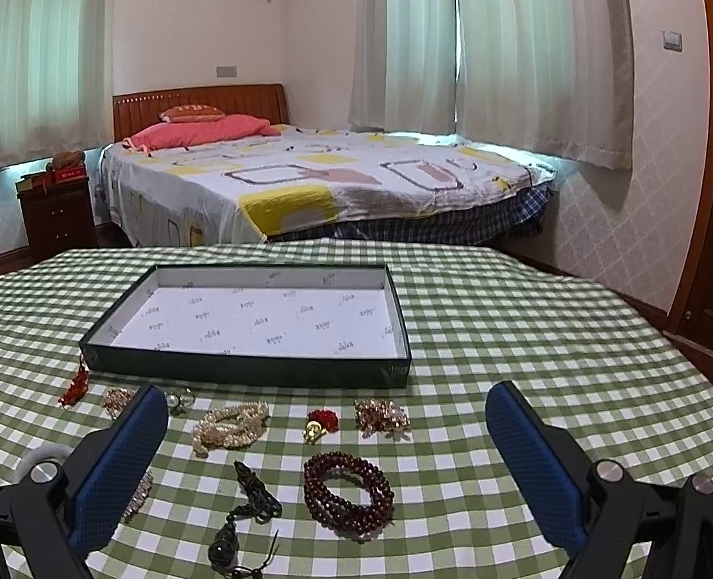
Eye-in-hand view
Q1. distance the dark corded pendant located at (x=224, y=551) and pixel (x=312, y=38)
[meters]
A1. 3.03 meters.

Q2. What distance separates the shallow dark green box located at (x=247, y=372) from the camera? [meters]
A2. 0.34 meters.

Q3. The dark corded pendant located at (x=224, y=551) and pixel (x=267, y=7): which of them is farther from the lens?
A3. Pixel (x=267, y=7).

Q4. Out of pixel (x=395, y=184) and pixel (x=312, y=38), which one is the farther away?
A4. Pixel (x=312, y=38).

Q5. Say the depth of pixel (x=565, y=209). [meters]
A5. 1.59 meters.

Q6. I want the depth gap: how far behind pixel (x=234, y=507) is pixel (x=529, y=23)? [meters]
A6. 1.07 meters.

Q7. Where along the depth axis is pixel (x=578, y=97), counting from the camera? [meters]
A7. 1.31 meters.

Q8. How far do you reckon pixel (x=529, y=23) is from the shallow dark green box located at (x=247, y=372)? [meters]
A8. 1.78 meters.

